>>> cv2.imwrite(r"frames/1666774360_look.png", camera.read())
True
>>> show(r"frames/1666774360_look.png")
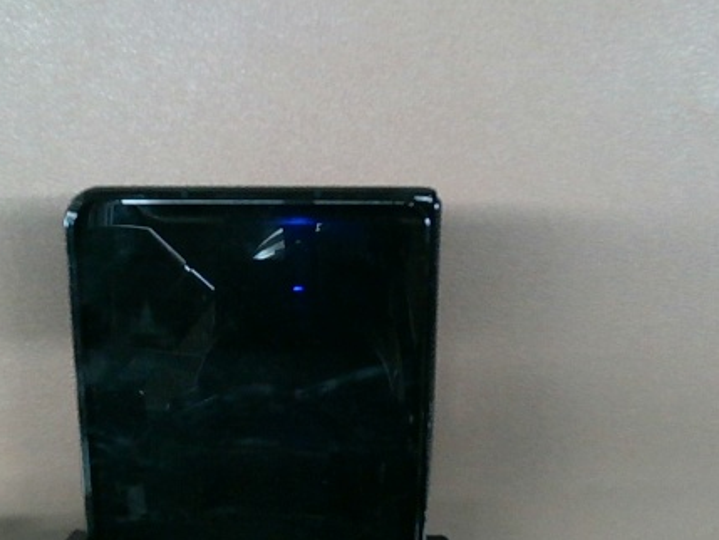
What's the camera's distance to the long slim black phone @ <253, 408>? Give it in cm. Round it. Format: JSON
{"answer_cm": 12}
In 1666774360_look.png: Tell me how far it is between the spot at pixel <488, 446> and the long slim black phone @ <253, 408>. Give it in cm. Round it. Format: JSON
{"answer_cm": 8}
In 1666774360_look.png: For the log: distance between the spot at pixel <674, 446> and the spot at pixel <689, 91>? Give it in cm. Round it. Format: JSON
{"answer_cm": 10}
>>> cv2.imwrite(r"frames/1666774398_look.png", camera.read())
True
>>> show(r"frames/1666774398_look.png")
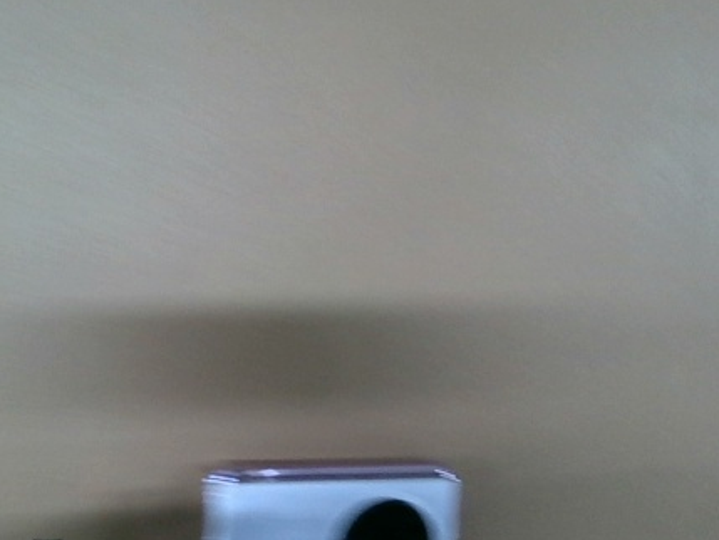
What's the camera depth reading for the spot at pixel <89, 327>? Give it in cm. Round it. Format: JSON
{"answer_cm": 19}
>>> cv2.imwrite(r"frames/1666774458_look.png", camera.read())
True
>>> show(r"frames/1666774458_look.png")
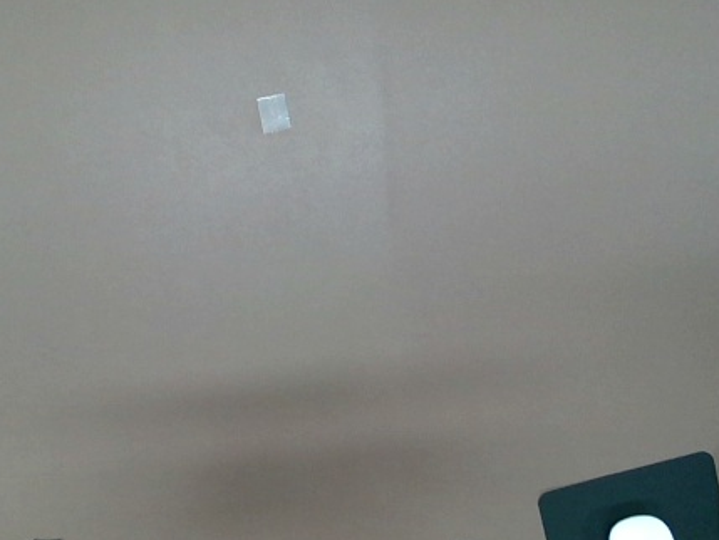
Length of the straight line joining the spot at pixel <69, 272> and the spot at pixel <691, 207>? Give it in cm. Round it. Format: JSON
{"answer_cm": 54}
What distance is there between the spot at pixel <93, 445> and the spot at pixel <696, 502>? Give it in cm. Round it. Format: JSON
{"answer_cm": 55}
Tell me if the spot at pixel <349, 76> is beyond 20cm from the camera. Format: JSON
{"answer": true}
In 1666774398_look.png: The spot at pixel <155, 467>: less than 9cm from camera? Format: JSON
{"answer": false}
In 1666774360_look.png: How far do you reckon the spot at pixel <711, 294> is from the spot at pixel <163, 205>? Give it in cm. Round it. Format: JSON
{"answer_cm": 15}
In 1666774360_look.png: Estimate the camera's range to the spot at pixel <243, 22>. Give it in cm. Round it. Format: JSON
{"answer_cm": 14}
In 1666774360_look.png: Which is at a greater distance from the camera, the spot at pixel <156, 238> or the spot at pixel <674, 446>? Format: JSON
{"answer": "spot at pixel <674, 446>"}
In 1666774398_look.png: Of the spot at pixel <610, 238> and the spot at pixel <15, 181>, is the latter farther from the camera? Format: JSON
{"answer": false}
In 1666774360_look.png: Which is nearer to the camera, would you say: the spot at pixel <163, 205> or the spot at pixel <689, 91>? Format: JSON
{"answer": "spot at pixel <163, 205>"}
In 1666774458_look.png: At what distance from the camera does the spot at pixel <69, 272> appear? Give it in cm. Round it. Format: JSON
{"answer_cm": 55}
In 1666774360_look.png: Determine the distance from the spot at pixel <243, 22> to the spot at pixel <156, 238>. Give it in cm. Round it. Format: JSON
{"answer_cm": 5}
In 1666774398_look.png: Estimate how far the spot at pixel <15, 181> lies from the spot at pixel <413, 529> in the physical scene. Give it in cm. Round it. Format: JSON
{"answer_cm": 15}
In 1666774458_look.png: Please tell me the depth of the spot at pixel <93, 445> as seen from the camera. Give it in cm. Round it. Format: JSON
{"answer_cm": 55}
